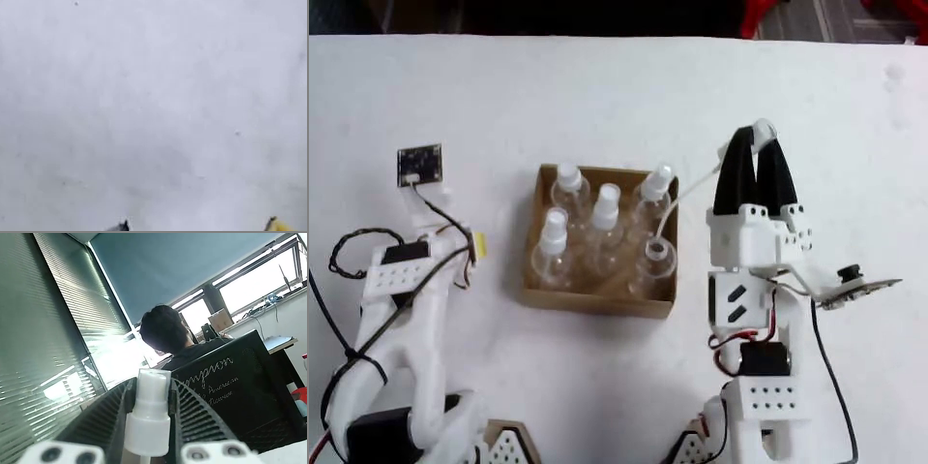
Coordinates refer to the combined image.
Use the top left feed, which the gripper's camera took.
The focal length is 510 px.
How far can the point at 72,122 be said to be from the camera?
15.6 centimetres

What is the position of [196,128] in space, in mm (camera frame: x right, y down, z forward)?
(13, 4, 154)

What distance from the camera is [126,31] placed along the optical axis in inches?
6.22

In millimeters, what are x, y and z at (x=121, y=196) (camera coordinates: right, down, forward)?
(-10, 24, 153)

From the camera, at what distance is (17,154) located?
0.155 m

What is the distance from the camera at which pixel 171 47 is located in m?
0.157

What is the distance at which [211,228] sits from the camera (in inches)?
5.92

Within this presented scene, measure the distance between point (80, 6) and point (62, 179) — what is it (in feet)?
0.171

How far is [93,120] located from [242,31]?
0.171ft

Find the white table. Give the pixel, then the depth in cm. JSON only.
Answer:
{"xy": [90, 58], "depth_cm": 15.7}

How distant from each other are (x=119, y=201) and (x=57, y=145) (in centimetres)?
2.5

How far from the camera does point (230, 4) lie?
15.7cm

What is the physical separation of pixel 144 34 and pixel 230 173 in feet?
0.160

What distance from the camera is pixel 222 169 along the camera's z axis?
15.2 centimetres

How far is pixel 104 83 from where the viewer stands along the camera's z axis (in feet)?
0.513
